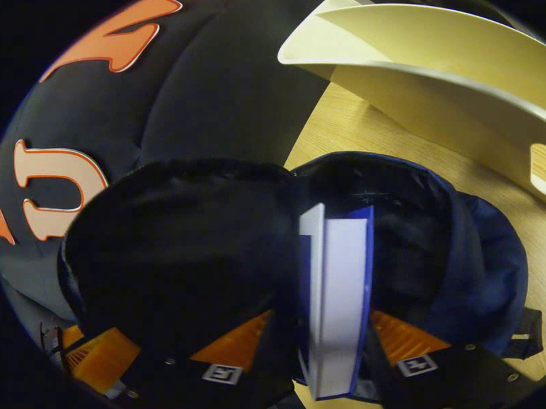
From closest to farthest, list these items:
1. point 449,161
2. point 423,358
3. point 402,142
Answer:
point 423,358 → point 449,161 → point 402,142

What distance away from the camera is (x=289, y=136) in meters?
0.461

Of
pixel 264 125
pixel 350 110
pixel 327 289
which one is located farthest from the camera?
pixel 264 125

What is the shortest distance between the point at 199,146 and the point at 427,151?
37.9 cm

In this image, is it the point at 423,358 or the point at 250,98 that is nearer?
the point at 423,358

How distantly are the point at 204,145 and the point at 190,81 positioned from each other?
5.76 inches

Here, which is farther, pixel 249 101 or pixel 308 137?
pixel 308 137

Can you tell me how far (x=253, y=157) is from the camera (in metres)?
0.458

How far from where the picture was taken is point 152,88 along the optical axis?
0.270m

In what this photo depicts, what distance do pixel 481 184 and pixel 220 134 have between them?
42.1 centimetres

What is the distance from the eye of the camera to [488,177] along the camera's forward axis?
0.146 metres

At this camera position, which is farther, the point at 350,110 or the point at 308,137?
the point at 308,137

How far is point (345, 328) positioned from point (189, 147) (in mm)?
403

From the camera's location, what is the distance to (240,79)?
32.8cm

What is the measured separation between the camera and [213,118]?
36.2 centimetres

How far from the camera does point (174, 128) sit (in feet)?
1.120

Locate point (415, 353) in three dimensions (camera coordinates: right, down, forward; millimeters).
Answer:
(50, 62, 49)

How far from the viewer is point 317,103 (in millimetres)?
432

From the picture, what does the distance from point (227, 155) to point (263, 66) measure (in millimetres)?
212

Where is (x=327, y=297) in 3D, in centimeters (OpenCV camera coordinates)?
(2.1, 4.3, 7.9)

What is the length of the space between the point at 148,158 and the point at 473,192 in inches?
19.59

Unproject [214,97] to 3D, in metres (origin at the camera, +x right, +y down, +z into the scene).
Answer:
(-0.109, -0.215, 0.333)

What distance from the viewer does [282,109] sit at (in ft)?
1.334
